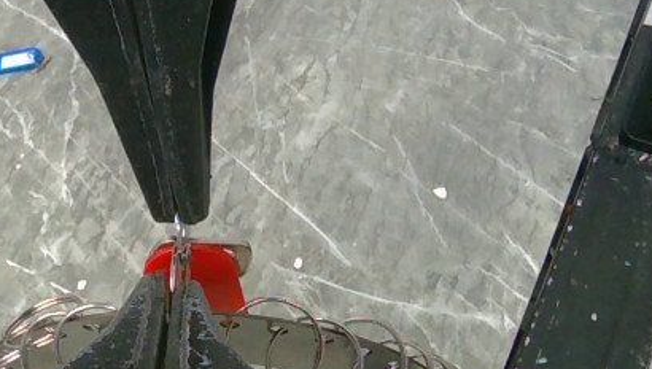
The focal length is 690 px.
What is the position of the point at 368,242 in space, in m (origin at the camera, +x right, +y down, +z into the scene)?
(0.025, 0.037, 0.452)

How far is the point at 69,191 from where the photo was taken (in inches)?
18.74

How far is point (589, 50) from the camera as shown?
54.7cm

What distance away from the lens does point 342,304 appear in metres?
0.43

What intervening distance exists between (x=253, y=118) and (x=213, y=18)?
1.225 feet

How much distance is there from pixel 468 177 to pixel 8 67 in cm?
37.8

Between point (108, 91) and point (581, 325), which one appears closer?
point (108, 91)

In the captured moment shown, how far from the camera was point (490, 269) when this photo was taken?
1.444 feet

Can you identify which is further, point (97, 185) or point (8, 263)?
point (97, 185)

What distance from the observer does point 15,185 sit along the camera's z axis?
0.48 meters

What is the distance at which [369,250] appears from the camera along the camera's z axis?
1.469ft

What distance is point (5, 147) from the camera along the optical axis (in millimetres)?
502

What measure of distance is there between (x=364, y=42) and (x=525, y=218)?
19.0cm

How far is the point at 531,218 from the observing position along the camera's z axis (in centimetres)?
46.1

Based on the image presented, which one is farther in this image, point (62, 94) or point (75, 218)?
point (62, 94)

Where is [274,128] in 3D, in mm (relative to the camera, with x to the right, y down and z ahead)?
(-40, -41, 508)

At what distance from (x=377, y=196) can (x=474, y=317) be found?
0.10m

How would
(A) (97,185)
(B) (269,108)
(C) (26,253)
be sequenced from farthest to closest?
(B) (269,108) → (A) (97,185) → (C) (26,253)

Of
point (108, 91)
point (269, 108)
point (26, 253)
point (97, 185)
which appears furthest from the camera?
point (269, 108)

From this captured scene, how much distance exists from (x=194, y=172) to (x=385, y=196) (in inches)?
13.61

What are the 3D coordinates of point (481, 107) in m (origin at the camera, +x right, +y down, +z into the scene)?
(0.106, -0.054, 0.516)

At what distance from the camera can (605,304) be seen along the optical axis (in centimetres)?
42.5

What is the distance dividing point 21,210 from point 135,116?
1.294 feet
